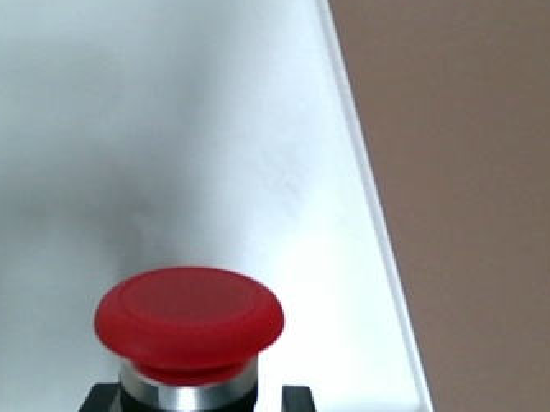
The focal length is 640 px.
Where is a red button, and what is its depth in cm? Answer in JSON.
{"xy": [189, 325], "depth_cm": 12.6}
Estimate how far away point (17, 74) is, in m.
0.27
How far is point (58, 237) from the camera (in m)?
0.26
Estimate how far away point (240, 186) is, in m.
0.27
